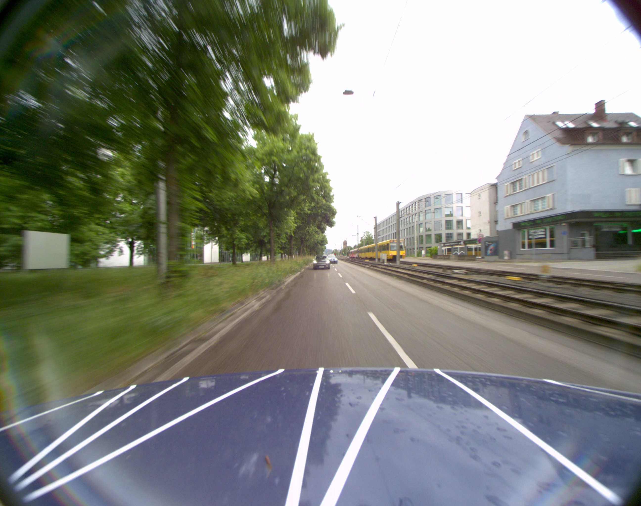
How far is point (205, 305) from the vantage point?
5072mm

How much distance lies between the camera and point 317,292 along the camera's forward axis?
388 inches

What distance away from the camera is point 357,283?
40.2 ft

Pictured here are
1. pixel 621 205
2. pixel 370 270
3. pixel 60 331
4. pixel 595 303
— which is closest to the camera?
pixel 60 331

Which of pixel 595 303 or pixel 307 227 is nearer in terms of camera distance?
pixel 595 303

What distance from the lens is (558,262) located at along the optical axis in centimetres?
2156

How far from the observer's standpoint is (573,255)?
22.4 metres

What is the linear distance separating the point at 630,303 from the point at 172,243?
12510 mm

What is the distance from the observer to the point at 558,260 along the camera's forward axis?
23.6 meters

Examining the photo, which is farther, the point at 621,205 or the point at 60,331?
the point at 621,205

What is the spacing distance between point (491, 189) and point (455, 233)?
23.9 metres

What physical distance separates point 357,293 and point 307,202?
9.16 m

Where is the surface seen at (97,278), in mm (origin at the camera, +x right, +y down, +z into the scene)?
(-7974, 813, 7992)

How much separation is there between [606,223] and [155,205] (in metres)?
38.8

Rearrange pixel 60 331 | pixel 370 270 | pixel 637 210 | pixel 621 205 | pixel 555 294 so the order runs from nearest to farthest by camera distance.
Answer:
pixel 60 331 < pixel 555 294 < pixel 370 270 < pixel 637 210 < pixel 621 205

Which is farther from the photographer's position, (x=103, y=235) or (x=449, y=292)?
(x=103, y=235)

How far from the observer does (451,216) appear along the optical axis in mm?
60324

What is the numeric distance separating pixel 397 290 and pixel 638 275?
16.2m

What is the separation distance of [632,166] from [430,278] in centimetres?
2906

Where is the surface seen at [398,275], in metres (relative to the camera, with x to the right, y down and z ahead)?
(4.86, 1.28, 14.23)

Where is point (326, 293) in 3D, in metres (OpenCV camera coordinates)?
(0.21, 1.59, 9.43)

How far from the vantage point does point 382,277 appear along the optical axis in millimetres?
14545

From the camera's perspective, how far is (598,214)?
21.6 meters
